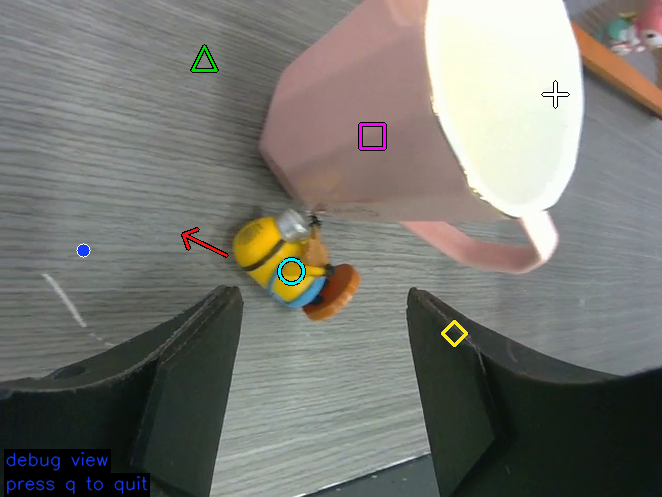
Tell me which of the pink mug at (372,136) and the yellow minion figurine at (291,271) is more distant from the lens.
the yellow minion figurine
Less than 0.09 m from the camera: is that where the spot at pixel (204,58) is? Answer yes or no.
no
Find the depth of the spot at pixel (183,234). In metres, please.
0.169 m
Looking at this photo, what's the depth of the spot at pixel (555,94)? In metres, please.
0.142 m
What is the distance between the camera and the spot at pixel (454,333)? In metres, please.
0.098 m
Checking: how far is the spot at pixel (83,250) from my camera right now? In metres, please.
0.148 m
